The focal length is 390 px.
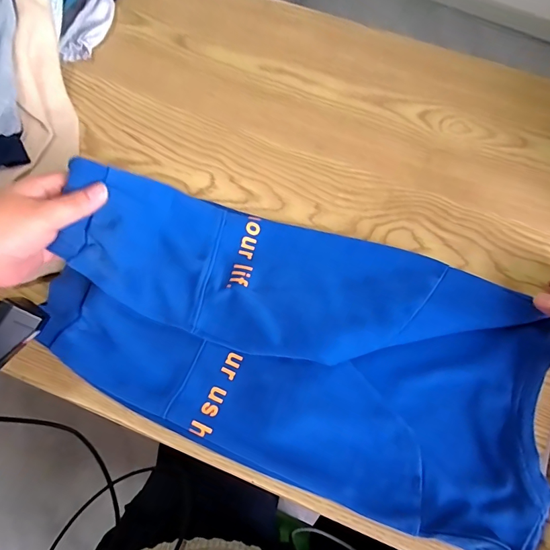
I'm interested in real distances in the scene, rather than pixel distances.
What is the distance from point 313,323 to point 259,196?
0.172 m

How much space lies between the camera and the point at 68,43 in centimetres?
52.8

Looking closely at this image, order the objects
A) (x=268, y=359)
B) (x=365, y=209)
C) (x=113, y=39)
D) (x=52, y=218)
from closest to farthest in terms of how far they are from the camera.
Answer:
(x=52, y=218)
(x=268, y=359)
(x=365, y=209)
(x=113, y=39)

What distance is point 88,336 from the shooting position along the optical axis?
1.175 feet

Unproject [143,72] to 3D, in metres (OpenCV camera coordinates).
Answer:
(-0.172, -0.263, 0.539)

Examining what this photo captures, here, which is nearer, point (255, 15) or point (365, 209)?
point (365, 209)

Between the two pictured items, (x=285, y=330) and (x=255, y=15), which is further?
(x=255, y=15)

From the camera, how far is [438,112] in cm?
50.0

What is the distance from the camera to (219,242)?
15.63 inches

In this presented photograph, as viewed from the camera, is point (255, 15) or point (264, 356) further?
point (255, 15)

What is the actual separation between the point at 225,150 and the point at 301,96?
0.401 ft

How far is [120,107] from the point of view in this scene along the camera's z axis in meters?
0.518

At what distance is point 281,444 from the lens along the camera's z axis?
33.3cm

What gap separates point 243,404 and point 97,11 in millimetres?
558

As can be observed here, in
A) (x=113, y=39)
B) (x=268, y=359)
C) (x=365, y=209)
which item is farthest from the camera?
(x=113, y=39)

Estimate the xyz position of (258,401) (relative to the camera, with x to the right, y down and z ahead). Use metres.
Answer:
(-0.014, 0.116, 0.345)

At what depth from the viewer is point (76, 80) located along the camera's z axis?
0.529 metres

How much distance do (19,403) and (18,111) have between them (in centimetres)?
90.8

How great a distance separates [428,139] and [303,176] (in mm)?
165

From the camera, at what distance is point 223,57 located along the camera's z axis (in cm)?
55.0

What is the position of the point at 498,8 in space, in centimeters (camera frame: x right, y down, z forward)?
(88.0, -103.9, 157.9)

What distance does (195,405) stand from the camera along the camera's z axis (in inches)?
13.66

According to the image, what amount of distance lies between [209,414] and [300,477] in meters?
0.099
